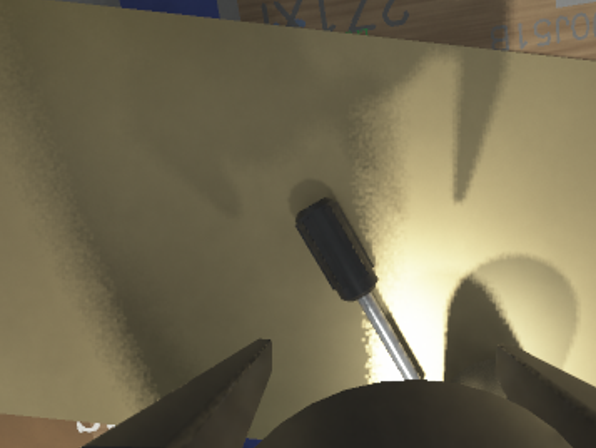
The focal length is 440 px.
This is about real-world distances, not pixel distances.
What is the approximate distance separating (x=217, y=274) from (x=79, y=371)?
110 mm

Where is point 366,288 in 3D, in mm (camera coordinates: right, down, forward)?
(37, 35, 232)

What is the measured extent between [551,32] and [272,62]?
152mm

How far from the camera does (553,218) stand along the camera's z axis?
0.236 meters

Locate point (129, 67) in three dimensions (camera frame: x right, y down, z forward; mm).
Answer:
(-90, -84, 258)

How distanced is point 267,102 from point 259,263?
0.091m

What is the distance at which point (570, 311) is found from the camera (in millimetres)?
241

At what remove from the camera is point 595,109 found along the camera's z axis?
225 millimetres

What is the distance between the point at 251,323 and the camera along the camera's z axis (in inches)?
10.59

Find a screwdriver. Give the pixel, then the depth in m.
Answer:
(349, 269), 0.231 m

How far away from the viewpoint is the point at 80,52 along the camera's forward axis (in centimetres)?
26.1

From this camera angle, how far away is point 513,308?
0.805 ft

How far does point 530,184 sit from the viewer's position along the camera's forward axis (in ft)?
0.772

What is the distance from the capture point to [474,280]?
246 mm

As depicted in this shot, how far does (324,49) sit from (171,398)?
197 mm
